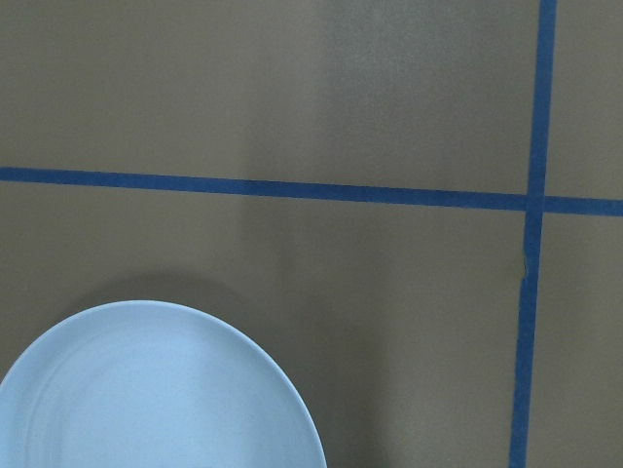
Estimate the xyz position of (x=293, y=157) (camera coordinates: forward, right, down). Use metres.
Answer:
(0.294, -0.013, -0.049)

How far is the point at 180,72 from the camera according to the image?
1.000 feet

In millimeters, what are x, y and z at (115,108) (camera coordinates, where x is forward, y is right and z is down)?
(310, -136, -85)

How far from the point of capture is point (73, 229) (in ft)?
1.027

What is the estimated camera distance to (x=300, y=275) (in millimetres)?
293

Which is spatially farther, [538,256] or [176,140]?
[176,140]

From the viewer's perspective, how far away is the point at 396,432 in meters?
0.284

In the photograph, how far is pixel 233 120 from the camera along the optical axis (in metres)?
0.300

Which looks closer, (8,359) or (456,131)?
(456,131)

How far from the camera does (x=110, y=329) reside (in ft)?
0.956

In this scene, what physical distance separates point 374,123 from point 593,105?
13.2 centimetres

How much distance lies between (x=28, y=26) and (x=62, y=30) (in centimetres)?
2.7

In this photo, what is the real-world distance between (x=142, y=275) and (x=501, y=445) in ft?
0.836

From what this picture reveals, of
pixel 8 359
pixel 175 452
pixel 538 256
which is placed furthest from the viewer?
pixel 8 359

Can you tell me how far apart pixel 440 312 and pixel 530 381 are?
6.7 centimetres

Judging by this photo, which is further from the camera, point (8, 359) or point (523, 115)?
point (8, 359)

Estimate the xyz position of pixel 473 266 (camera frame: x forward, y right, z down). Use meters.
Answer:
(0.279, 0.100, 0.021)

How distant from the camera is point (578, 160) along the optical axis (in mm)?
272

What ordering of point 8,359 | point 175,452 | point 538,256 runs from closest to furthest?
1. point 538,256
2. point 175,452
3. point 8,359

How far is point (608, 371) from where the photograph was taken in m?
0.269

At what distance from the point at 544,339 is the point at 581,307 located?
2.9 cm

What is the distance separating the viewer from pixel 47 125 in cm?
31.6

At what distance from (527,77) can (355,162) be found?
0.116 meters
